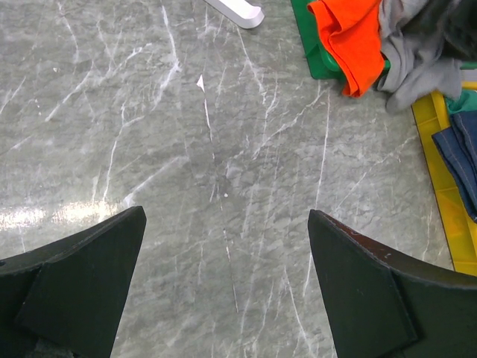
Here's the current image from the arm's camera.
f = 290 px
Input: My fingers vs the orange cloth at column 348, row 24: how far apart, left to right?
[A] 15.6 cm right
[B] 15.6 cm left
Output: A
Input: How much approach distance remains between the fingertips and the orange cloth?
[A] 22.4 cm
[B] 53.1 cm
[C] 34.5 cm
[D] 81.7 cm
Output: C
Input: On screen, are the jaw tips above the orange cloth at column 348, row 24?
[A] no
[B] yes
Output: A
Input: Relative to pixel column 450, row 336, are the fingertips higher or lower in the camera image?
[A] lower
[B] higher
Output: B
